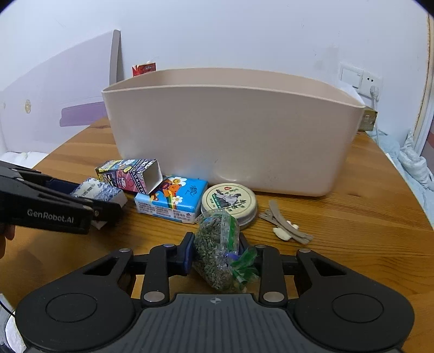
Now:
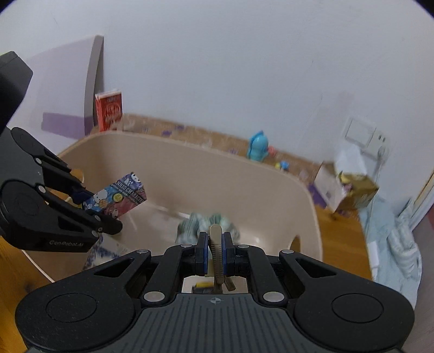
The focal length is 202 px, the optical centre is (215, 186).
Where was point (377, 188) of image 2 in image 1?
[376, 111]
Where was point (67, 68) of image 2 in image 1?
[87, 60]
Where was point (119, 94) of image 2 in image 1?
[154, 63]
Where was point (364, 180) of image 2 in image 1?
[364, 108]
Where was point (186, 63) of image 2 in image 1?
[201, 41]
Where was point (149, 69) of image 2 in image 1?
[168, 50]
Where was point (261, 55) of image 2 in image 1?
[262, 27]
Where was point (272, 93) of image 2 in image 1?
[276, 54]
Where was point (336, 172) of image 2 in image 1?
hidden
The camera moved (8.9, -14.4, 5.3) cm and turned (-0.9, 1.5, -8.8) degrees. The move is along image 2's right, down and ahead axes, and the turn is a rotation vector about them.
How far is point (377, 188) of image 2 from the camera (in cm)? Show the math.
Same point in image 1: (376, 111)
Lens distortion: too large to triangulate
Depth by eye ≈ 34.9 cm
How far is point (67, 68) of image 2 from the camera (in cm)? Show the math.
Same point in image 1: (87, 60)
Lens distortion: too large to triangulate
Depth by eye ≈ 45.7 cm
